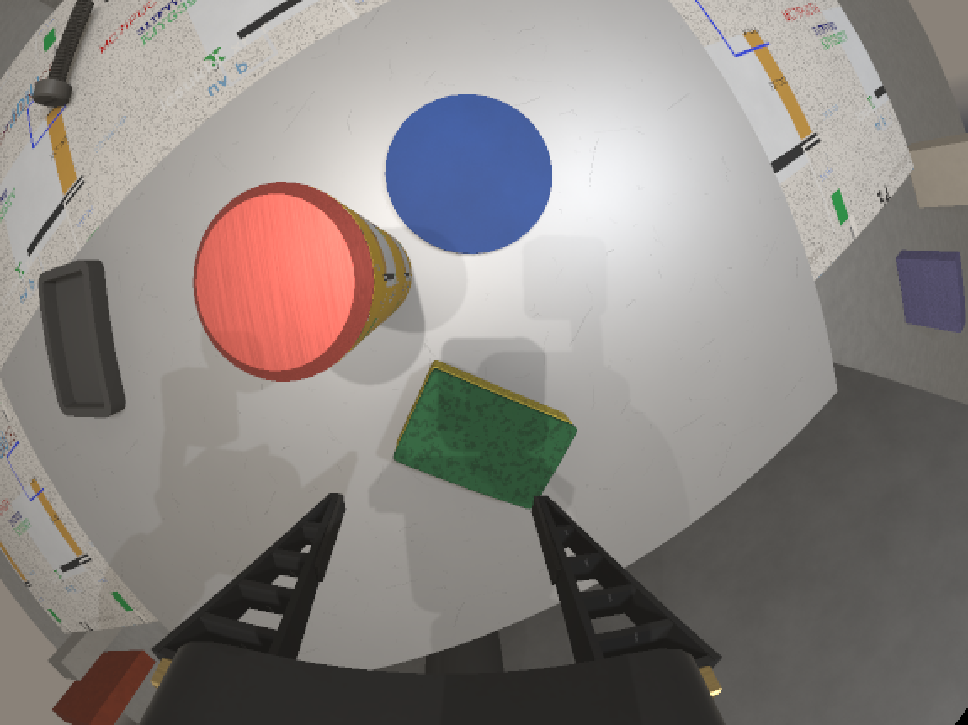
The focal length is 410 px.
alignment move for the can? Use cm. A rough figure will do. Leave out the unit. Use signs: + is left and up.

(4, 5)

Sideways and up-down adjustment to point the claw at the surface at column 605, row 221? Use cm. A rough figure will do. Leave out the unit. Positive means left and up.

(-10, 7)

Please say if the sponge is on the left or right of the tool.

right

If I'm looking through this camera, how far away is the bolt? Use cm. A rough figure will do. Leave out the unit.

18

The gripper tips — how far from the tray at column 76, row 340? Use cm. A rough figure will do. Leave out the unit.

32

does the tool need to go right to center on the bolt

No.

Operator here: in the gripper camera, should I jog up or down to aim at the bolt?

up

